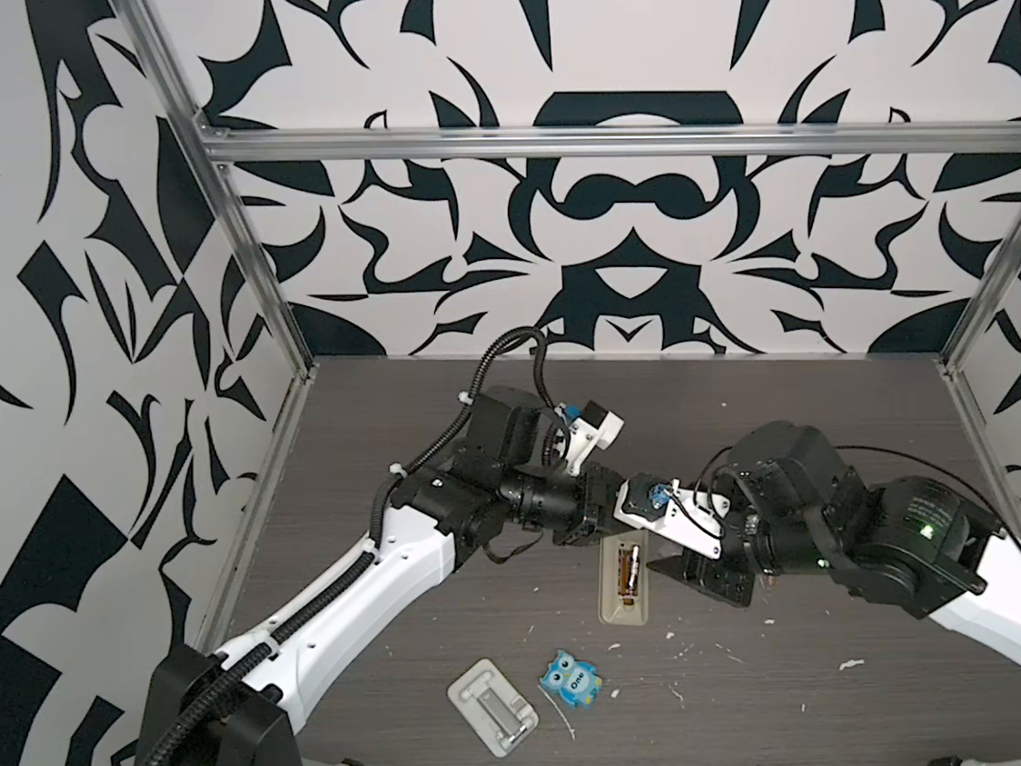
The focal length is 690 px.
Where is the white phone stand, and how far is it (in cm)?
(502, 718), 82.1 cm
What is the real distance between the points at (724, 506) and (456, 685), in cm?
46.9
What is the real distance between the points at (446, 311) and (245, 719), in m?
0.878
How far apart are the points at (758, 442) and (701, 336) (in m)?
0.772
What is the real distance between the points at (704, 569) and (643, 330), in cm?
73.8
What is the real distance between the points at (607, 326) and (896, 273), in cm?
49.3
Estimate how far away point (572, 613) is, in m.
0.930
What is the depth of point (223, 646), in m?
0.445
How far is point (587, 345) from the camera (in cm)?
126.7
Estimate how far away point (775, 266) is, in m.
1.147
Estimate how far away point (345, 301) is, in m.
1.170
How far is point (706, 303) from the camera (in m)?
1.190
